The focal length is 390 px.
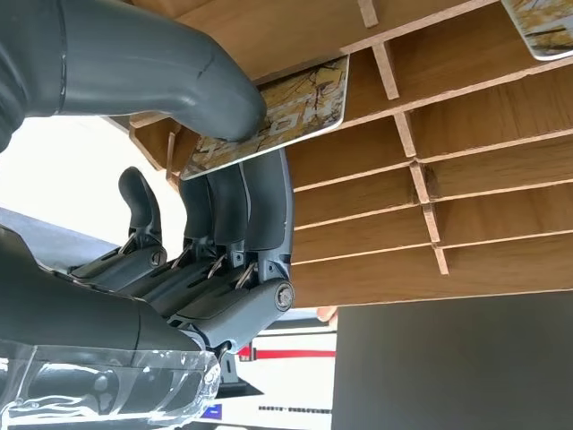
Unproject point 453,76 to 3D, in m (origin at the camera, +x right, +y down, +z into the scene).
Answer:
(0.052, -0.043, 0.124)

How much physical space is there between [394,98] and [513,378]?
0.20 m

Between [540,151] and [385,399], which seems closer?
[540,151]

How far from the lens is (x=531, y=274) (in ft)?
0.60

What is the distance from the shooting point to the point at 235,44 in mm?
141

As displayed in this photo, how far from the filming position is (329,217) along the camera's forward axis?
0.583 ft

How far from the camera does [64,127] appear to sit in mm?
240

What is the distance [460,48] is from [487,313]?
0.619 feet

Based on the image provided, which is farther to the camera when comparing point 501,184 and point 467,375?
point 467,375

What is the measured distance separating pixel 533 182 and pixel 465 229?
0.04 meters

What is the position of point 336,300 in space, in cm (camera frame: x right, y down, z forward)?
(2.7, 4.7, 21.5)

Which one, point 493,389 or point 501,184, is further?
point 493,389

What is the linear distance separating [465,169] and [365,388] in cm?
16.7

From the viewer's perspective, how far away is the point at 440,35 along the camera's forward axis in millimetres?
131

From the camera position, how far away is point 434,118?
14.7cm

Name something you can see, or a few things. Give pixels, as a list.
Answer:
- rack (463,206)
- patterned room key card (275,117)

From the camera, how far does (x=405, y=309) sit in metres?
0.27

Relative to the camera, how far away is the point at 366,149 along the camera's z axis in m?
0.15
